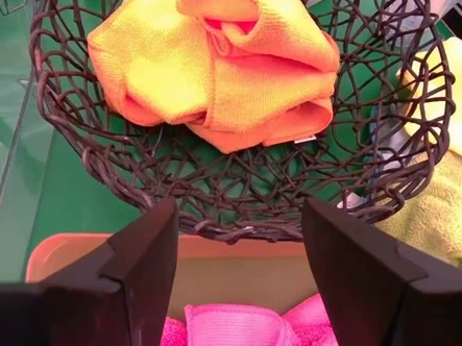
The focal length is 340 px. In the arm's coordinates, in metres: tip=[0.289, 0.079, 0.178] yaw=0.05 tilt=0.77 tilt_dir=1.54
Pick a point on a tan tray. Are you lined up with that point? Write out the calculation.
Tan tray: at (222, 263)
Where the gripper would land, going straight down: (206, 269)
Error right in the picture ≈ 0.014 m
Error up in the picture ≈ 0.005 m
Picture right, in the arm's axes = (cos(yaw), sin(yaw)) = (cos(0.05), sin(0.05)) = (0.999, 0.050)
Picture up, in the arm's axes = (-sin(yaw), cos(yaw)) = (-0.050, 0.999)
Move = error right · picture right + error up · picture up = 0.014 · (0.999, 0.050) + 0.005 · (-0.050, 0.999) = (0.014, 0.006) m
Target = tip + move = (0.289, 0.079) + (0.014, 0.006) = (0.303, 0.085) m
Distance to move = √(0.014² + 0.006²) = 0.015 m
Lined up (within 0.02 m)? 0.015 < 0.02, so yes
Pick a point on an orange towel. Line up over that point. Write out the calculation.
Orange towel: at (212, 54)
Where the gripper would land, going straight down: (206, 269)
Error right in the picture ≈ -0.003 m
Error up in the picture ≈ 0.146 m
Picture right, in the arm's axes = (cos(yaw), sin(yaw)) = (cos(0.05), sin(0.05)) = (0.999, 0.050)
Picture up, in the arm's axes = (-sin(yaw), cos(yaw)) = (-0.050, 0.999)
Move = error right · picture right + error up · picture up = -0.003 · (0.999, 0.050) + 0.146 · (-0.050, 0.999) = (-0.010, 0.146) m
Target = tip + move = (0.289, 0.079) + (-0.010, 0.146) = (0.279, 0.225) m
Distance to move = √((-0.010)² + 0.146²) = 0.146 m
Already lined up (within 0.02 m)? 0.146 ≥ 0.02, so no
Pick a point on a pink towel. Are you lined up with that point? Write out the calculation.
Pink towel: at (243, 326)
Where the gripper would land, going straight down: (206, 269)
Error right in the picture ≈ 0.027 m
Error up in the picture ≈ -0.043 m
Picture right, in the arm's axes = (cos(yaw), sin(yaw)) = (cos(0.05), sin(0.05)) = (0.999, 0.050)
Picture up, in the arm's axes = (-sin(yaw), cos(yaw)) = (-0.050, 0.999)
Move = error right · picture right + error up · picture up = 0.027 · (0.999, 0.050) + (-0.043) · (-0.050, 0.999) = (0.029, -0.042) m
Target = tip + move = (0.289, 0.079) + (0.029, -0.042) = (0.318, 0.037) m
Distance to move = √(0.029² + (-0.042)²) = 0.051 m
Lined up (within 0.02 m)? 0.051 ≥ 0.02, so no
